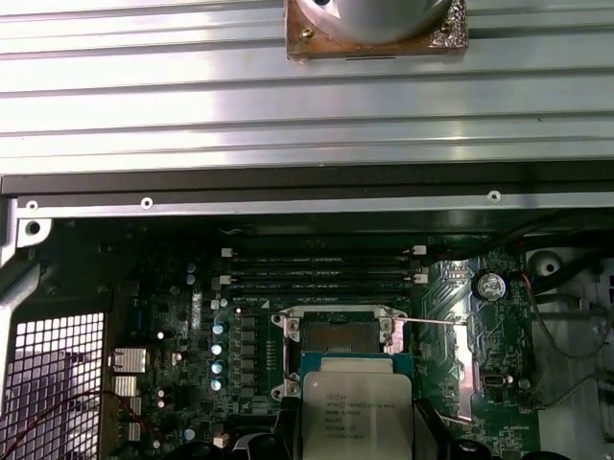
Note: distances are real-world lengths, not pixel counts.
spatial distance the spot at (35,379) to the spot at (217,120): 9.3 inches.
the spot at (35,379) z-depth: 7.9 inches.
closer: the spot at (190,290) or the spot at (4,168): The spot at (190,290).
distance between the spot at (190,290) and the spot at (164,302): 0.9 inches.
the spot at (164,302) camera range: 11.8 inches.
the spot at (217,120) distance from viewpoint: 13.3 inches.
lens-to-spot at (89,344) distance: 9.7 inches.
